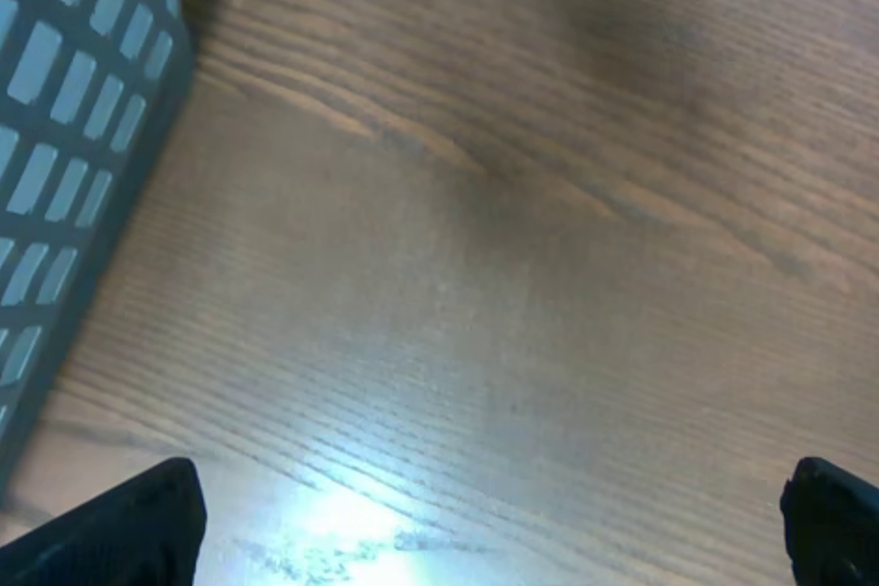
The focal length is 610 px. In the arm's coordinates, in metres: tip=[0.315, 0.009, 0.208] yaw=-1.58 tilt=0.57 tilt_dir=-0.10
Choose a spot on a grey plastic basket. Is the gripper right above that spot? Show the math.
Grey plastic basket: at (41, 56)
Where the gripper would land: (458, 389)
Offset right in the image ≈ -0.142 m
Offset up in the image ≈ 0.116 m
Image right, in the arm's axes = (cos(yaw), sin(yaw)) = (cos(-1.58), sin(-1.58)) = (-0.009, -1.000)
Image up, in the arm's axes = (-sin(yaw), cos(yaw)) = (1.000, -0.009)
Move = offset right × image right + offset up × image up = -0.142 × (-0.009, -1.000) + 0.116 × (1.000, -0.009) = (0.117, 0.141) m
Target = tip + move = (0.315, 0.009) + (0.117, 0.141) = (0.432, 0.150) m
Distance to move = √(0.117² + 0.141²) = 0.183 m
Lined up (within 0.02 m)? 0.183 ≥ 0.02, so no
